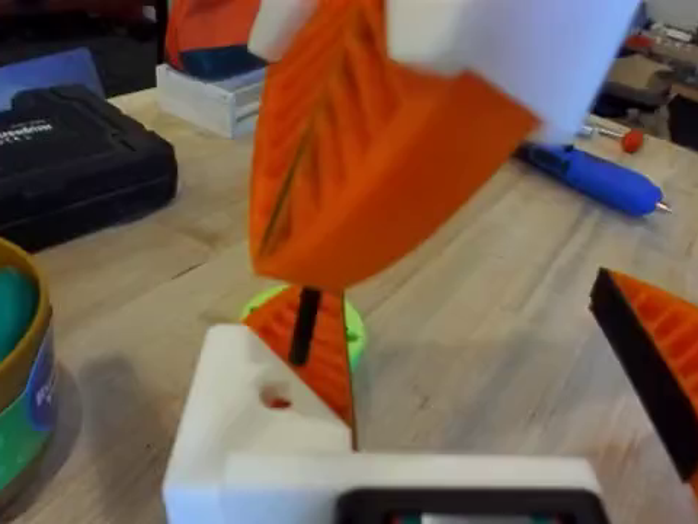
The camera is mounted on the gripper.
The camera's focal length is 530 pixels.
Now determine: the spot at (455, 288) or the spot at (567, 157), which is farther from the camera?
Options: the spot at (455, 288) | the spot at (567, 157)
Answer:
the spot at (567, 157)
What distance is there between the spot at (605, 181) and the black case near (19, 152)?
Options: 1.15 m | 2.28 m | 0.58 m | 0.29 m
Answer:
0.58 m
Length of the straight line joining the spot at (567, 157) and the spot at (199, 150)?
Options: 0.20 m | 0.43 m
Answer:
0.43 m
quick q: the black case near (19, 152) under 0.2 m from the cam?
Options: Yes | No
Answer:
No
Straight-line distance, the spot at (60, 40) to the spot at (455, 288)?
Options: 1.55 m | 0.76 m | 6.35 m | 3.13 m
Answer:
3.13 m
What distance separates the spot at (199, 150) from the camera?
Options: 0.29 m | 2.28 m | 1.15 m | 0.58 m
Answer:
0.58 m
Could you estimate how far the spot at (521, 412) is from the camera?
Options: 0.36 m | 0.72 m
Answer:
0.36 m
